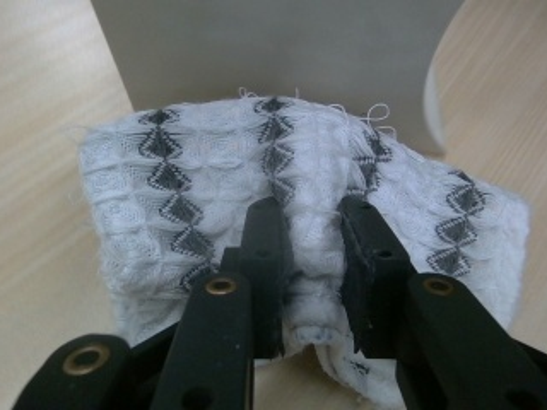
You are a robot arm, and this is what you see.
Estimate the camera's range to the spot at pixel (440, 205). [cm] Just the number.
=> 10.7
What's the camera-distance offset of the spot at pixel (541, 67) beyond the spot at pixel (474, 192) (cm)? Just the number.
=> 9.5
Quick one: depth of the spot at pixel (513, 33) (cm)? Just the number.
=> 21.6
